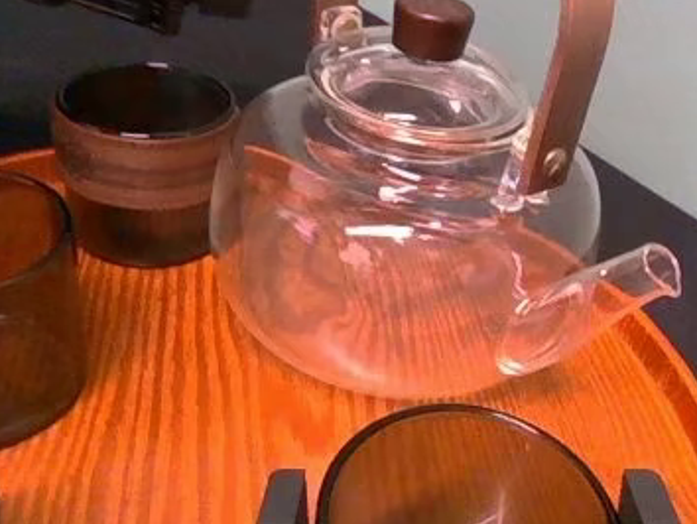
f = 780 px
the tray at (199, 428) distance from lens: 256 millimeters
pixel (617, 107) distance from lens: 456 millimeters
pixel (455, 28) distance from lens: 247 millimeters
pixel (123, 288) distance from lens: 310 millimeters
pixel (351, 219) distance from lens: 246 millimeters
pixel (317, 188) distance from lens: 252 millimeters
